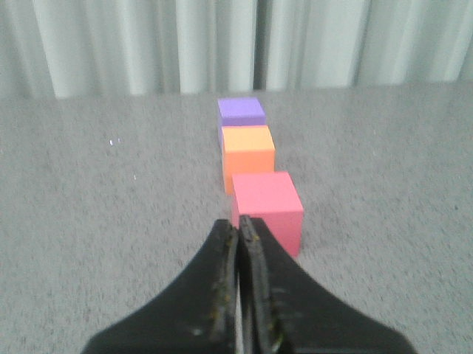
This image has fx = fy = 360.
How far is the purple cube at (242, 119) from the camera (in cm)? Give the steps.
Actual span: about 6.4 cm
Edges: (219, 121), (265, 119)
Span in pixels = sqrt((265 - 219)^2 + (121 - 119)^2) = 46 px
Distance = focal length * actual span / span in pixels = 360 * 6.4 / 46 = 50.1 cm
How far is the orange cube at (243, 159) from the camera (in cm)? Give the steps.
Actual span: about 6.0 cm
Edges: (223, 160), (274, 158)
Span in pixels = sqrt((274 - 223)^2 + (160 - 158)^2) = 51 px
Distance = focal length * actual span / span in pixels = 360 * 6.0 / 51 = 42.4 cm
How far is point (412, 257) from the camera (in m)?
0.362
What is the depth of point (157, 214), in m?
0.408
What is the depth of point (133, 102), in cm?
66.5
